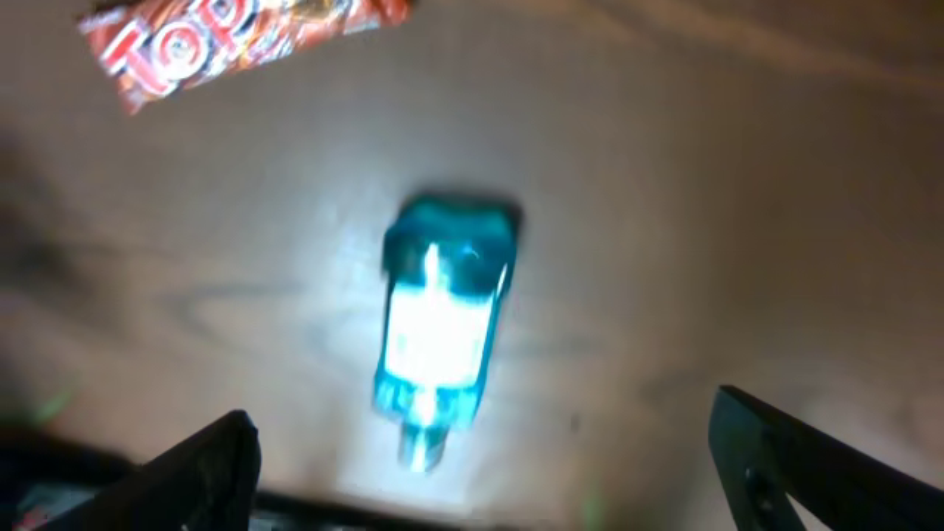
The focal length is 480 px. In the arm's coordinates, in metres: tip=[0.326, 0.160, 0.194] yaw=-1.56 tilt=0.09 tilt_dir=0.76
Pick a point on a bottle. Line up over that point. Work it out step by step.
Bottle: pixel (450, 241)
Where the gripper would land: (490, 201)
Error right in the image ≈ -0.022 m
Error up in the image ≈ -0.018 m
Image right, in the arm's axes = (cos(yaw), sin(yaw)) = (cos(-1.56), sin(-1.56)) = (0.011, -1.000)
Image up, in the arm's axes = (-sin(yaw), cos(yaw)) = (1.000, 0.011)
Move = error right * image right + error up * image up = -0.022 * (0.011, -1.000) + (-0.018) * (1.000, 0.011) = (-0.018, 0.022) m
Target = tip + move = (0.326, 0.160) + (-0.018, 0.022) = (0.308, 0.182) m
Length of the move = sqrt((-0.018)^2 + 0.022^2) = 0.028 m
Lined up before the move (within 0.02 m)? 0.028 >= 0.02, so no
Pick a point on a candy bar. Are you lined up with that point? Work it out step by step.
Candy bar: pixel (168, 43)
Where the gripper would land: (490, 201)
Error right in the image ≈ -0.164 m
Error up in the image ≈ 0.085 m
Image right, in the arm's axes = (cos(yaw), sin(yaw)) = (cos(-1.56), sin(-1.56)) = (0.011, -1.000)
Image up, in the arm's axes = (-sin(yaw), cos(yaw)) = (1.000, 0.011)
Move = error right * image right + error up * image up = -0.164 * (0.011, -1.000) + 0.085 * (1.000, 0.011) = (0.083, 0.165) m
Target = tip + move = (0.326, 0.160) + (0.083, 0.165) = (0.409, 0.325) m
Length of the move = sqrt(0.083^2 + 0.165^2) = 0.185 m
Lined up (within 0.02 m)? 0.185 >= 0.02, so no
